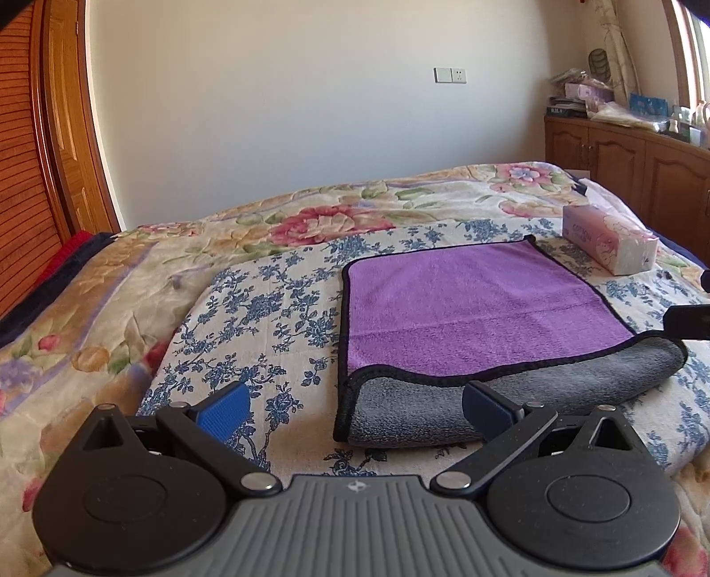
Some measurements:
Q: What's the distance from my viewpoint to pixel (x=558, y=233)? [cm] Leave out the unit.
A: 48.4
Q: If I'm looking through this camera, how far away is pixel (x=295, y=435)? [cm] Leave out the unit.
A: 21.8
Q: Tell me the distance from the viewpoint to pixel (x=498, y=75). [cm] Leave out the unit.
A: 133.5
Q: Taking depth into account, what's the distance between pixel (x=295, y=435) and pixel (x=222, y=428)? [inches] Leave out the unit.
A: 4.6
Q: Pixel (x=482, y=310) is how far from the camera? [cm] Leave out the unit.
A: 31.1
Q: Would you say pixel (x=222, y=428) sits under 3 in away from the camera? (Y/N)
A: N
